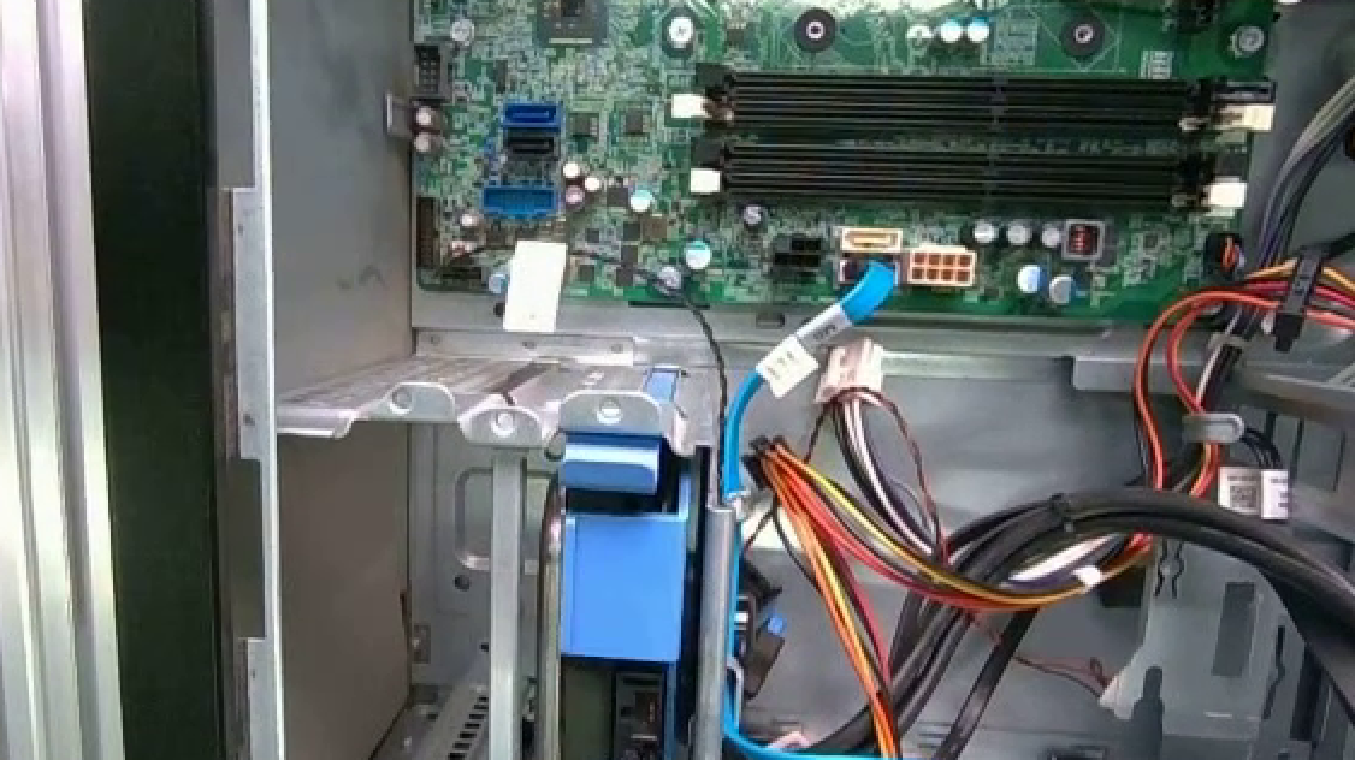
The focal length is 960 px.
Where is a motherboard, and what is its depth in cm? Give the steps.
Pixel: (747, 75)
Endpoints: (415, 84), (1269, 84)
Size in pixels = 1269 − 415 = 854 px
Real size ≈ 23.8 cm
Distance = focal length × real size ÷ size in pixels = 960 × 23.8 ÷ 854 = 26.8 cm
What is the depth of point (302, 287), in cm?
23.3
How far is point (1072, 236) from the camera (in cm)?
27.2
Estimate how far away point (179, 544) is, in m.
0.158
